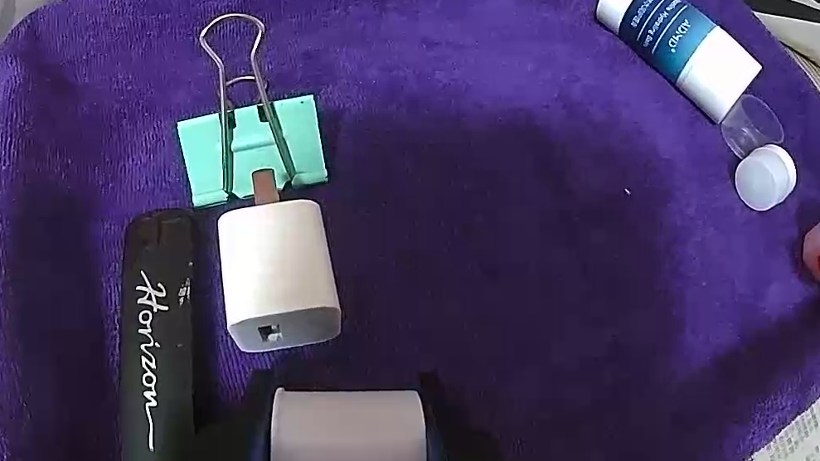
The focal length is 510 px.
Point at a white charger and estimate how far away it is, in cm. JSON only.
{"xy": [278, 283], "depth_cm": 11.2}
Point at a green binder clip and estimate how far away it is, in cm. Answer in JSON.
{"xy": [253, 159], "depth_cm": 14.6}
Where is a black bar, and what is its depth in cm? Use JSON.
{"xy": [157, 346], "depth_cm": 12.1}
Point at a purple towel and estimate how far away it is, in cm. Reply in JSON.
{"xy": [518, 221], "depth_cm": 15.1}
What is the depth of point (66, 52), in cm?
15.4
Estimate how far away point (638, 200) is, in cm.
15.6
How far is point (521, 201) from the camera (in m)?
0.154
